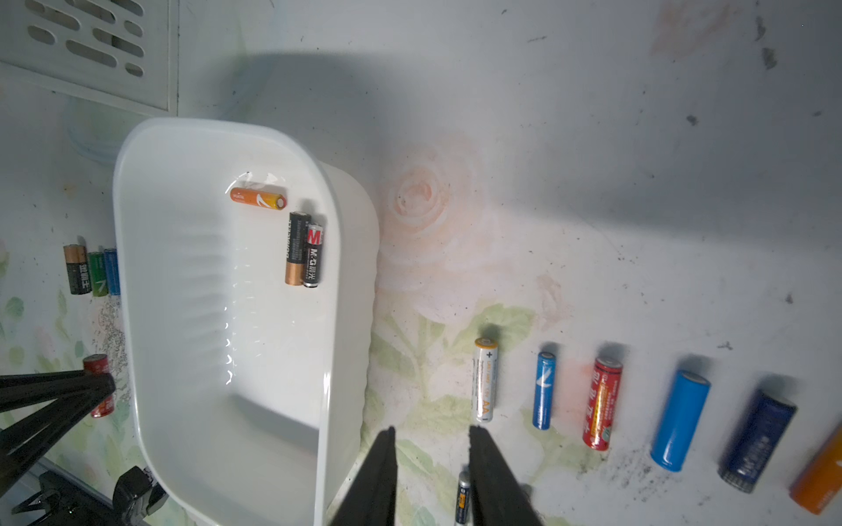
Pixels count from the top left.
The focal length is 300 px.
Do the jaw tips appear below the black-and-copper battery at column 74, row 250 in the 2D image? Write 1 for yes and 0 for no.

1.

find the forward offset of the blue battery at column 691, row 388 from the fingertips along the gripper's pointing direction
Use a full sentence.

The approach depth from the fingertips to the blue battery at column 691, row 388 is about 4.6cm.

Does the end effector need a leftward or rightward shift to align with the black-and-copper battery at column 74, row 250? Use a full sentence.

The black-and-copper battery at column 74, row 250 is positioned to the gripper's left.

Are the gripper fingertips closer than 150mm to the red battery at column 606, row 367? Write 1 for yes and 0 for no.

1

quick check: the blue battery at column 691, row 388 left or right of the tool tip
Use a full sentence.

Measured against the claw, the blue battery at column 691, row 388 lies right.

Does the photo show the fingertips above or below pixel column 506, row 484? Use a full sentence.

In the photo, the fingertips are above pixel column 506, row 484.

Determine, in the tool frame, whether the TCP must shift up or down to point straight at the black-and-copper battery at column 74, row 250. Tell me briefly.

Move down.

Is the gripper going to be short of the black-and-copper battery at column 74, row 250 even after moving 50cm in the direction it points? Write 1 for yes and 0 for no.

0

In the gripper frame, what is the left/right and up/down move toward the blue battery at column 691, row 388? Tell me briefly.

Move 13.3cm right and 2.7cm down.

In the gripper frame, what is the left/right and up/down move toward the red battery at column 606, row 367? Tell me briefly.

It's 9.7cm right and 2.7cm down in the gripper's frame.

